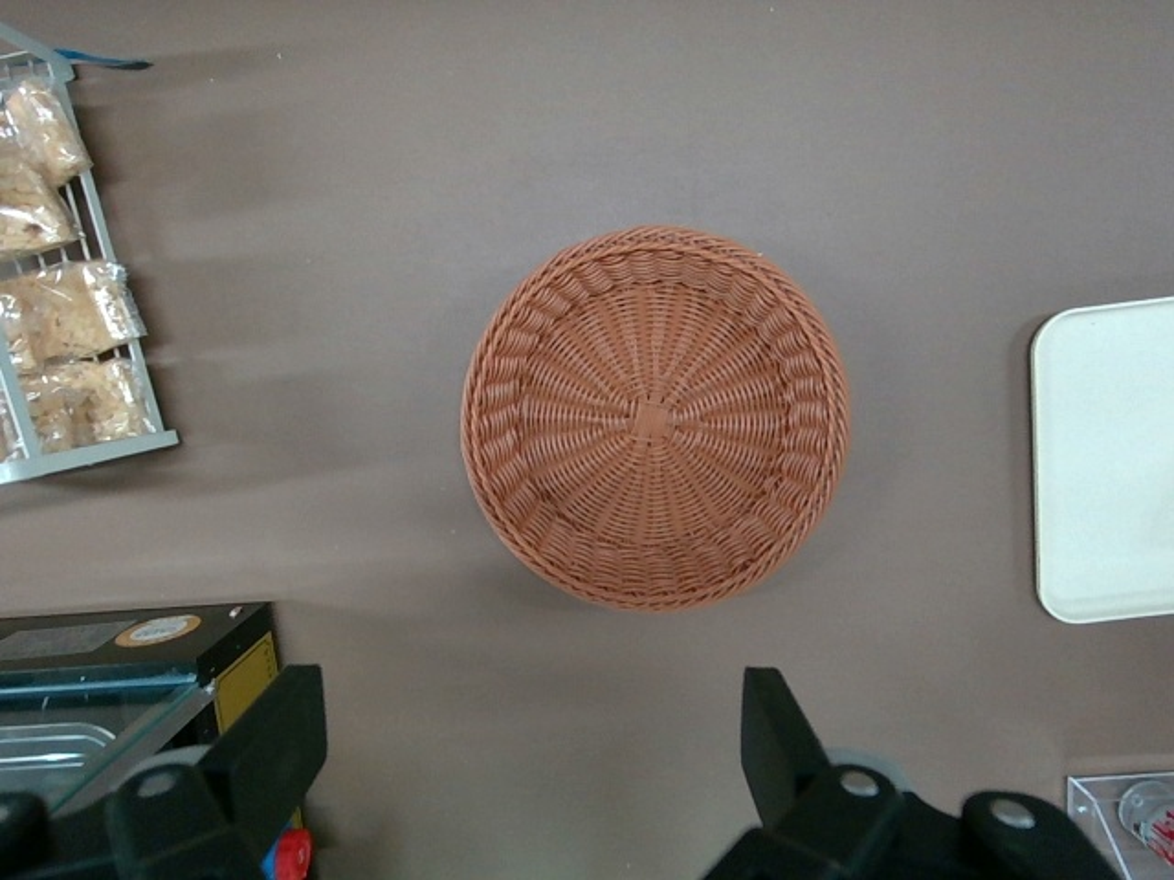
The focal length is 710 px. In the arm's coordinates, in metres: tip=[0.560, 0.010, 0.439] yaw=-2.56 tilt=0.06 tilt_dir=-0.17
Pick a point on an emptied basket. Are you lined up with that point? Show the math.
Emptied basket: pixel (655, 415)
Where the gripper would land: (595, 447)
Gap right in the image ≈ 0.049 m
Gap up in the image ≈ 0.027 m
Image right, in the arm's axes = (cos(yaw), sin(yaw)) = (cos(-2.56), sin(-2.56)) = (-0.836, -0.549)
Image up, in the arm's axes = (-sin(yaw), cos(yaw)) = (0.549, -0.836)
Move = gap right × image right + gap up × image up = 0.049 × (-0.836, -0.549) + 0.027 × (0.549, -0.836) = (-0.026, -0.049) m
Target = tip + move = (0.560, 0.010) + (-0.026, -0.049) = (0.534, -0.039) m
Length of the move = √((-0.026)² + (-0.049)²) = 0.055 m
Lined up (within 0.02 m)? 0.055 ≥ 0.02, so no
